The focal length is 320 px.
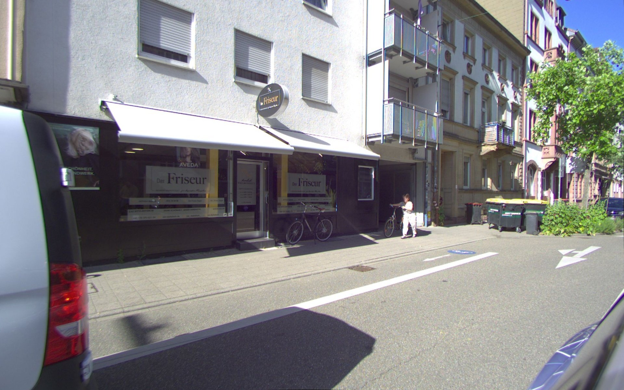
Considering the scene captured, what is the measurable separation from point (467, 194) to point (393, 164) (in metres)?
4.46

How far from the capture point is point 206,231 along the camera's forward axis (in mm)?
7816

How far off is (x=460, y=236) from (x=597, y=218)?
7201 millimetres

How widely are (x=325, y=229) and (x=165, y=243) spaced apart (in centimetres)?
451

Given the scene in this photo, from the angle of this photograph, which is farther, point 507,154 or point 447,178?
point 507,154

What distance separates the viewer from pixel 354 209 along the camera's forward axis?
11297 millimetres

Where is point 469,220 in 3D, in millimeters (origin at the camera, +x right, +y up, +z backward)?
(8218, -1447, -16390)

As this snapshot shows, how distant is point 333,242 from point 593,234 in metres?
11.2

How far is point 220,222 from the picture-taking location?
8.08m

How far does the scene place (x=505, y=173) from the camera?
20316 mm

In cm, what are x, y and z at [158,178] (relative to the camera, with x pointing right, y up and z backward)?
(-331, 27, -716)

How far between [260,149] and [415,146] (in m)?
8.63

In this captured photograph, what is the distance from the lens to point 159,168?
7.15 m

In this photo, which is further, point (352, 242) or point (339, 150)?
point (352, 242)

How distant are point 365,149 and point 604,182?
48917mm

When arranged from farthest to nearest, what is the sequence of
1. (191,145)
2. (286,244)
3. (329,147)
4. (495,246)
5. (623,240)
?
(623,240), (495,246), (286,244), (329,147), (191,145)

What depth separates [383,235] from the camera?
11.2 metres

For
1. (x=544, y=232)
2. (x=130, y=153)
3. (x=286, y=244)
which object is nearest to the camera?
(x=286, y=244)

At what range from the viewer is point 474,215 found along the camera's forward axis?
15.8 m

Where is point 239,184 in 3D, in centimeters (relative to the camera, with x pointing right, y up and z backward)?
(-188, 19, -883)

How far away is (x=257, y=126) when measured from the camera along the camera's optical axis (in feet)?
28.1

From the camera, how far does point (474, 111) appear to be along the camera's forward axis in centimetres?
1736

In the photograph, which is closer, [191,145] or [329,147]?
[191,145]
